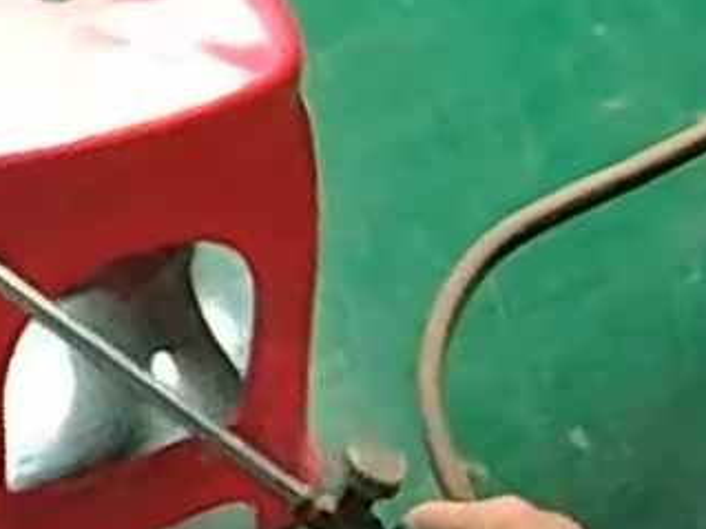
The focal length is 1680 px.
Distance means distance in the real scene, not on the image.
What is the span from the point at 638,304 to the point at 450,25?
329 mm

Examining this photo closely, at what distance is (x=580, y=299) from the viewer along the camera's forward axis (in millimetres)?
1422

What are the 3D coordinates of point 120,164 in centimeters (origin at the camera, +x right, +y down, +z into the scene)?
(-14.1, -6.1, 101.5)

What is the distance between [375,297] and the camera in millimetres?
1537

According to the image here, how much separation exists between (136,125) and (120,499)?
0.292m

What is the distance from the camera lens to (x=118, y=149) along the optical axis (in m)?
1.008

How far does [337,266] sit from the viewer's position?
1.531 meters

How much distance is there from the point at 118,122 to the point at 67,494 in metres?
0.298

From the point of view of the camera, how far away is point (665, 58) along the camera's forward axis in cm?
169.7

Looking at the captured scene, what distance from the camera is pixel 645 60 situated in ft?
5.553

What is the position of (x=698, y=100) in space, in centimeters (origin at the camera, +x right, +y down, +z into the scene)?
(33.3, -16.1, 167.9)

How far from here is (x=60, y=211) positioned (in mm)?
1025

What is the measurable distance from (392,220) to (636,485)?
0.347 m

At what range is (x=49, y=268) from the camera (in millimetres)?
1054

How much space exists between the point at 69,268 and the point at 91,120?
0.123m

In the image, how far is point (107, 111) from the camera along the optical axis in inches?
38.77

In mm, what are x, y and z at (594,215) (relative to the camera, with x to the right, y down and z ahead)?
(201, -42, 1451)
